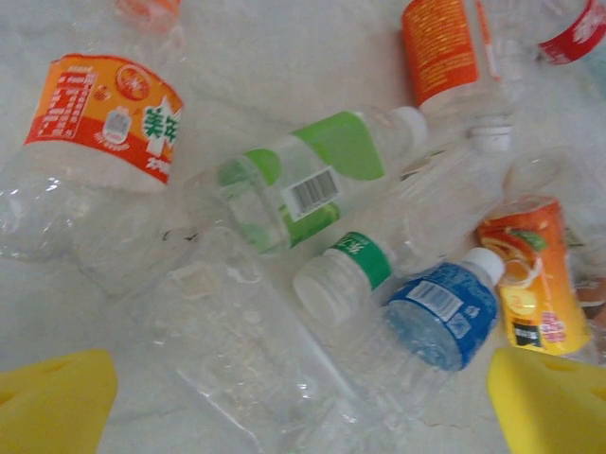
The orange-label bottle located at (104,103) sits 145 mm from the camera.
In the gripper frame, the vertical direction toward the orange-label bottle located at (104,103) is up.
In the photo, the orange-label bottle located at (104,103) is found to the left of the gripper.
